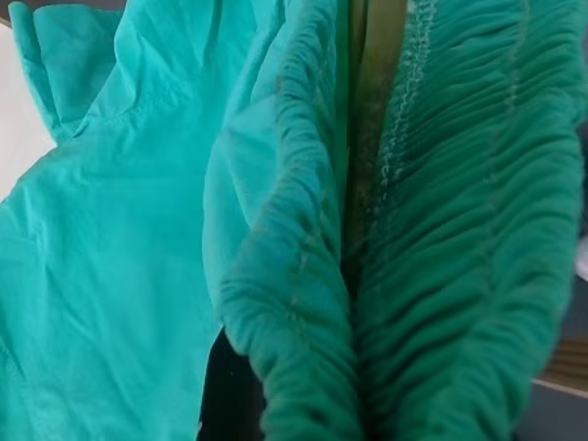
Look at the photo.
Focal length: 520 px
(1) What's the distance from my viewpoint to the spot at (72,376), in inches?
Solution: 8.6 in
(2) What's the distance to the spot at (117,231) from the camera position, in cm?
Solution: 21.8 cm
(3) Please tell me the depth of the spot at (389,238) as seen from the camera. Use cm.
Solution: 7.7 cm
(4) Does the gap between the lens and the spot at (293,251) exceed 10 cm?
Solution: no
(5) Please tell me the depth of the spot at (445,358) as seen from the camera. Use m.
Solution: 0.069 m
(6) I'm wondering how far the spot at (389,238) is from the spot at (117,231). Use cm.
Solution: 16.6 cm
